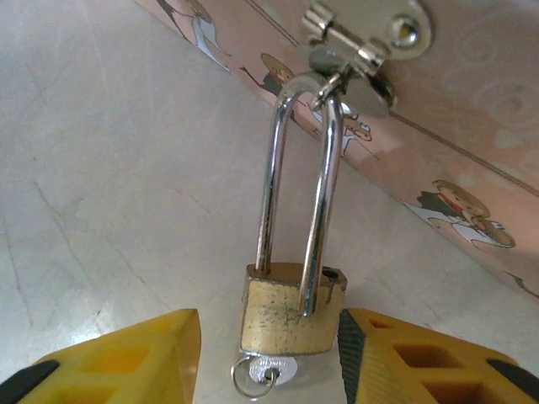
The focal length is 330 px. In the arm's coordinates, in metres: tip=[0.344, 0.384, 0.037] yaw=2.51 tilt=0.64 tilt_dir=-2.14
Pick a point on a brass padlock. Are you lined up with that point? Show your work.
Brass padlock: pixel (290, 316)
Where the gripper would land if it went straight down: (270, 327)
Error right in the picture ≈ 0.006 m
Error up in the picture ≈ 0.004 m
Picture right, in the arm's axes = (cos(yaw), sin(yaw)) = (cos(2.51), sin(2.51)) = (-0.807, 0.590)
Picture up, in the arm's axes = (-sin(yaw), cos(yaw)) = (-0.590, -0.807)
Move = error right × picture right + error up × picture up = 0.006 × (-0.807, 0.590) + 0.004 × (-0.590, -0.807) = (-0.007, 0.000) m
Target = tip + move = (0.344, 0.384) + (-0.007, 0.000) = (0.337, 0.384) m
Distance to move = √((-0.007)² + 0.000²) = 0.007 m
Lined up (within 0.02 m)? 0.007 < 0.02, so yes
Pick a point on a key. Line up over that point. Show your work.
Key: pixel (274, 370)
Where the gripper would land if it went straight down: (270, 327)
Error right in the picture ≈ 0.000 m
Error up in the picture ≈ -0.015 m
Picture right, in the arm's axes = (cos(yaw), sin(yaw)) = (cos(2.51), sin(2.51)) = (-0.807, 0.590)
Picture up, in the arm's axes = (-sin(yaw), cos(yaw)) = (-0.590, -0.807)
Move = error right × picture right + error up × picture up = 0.000 × (-0.807, 0.590) + (-0.015) × (-0.590, -0.807) = (0.009, 0.012) m
Target = tip + move = (0.344, 0.384) + (0.009, 0.012) = (0.353, 0.396) m
Distance to move = √(0.009² + 0.012²) = 0.015 m
Lined up already (within 0.02 m)? 0.015 < 0.02, so yes
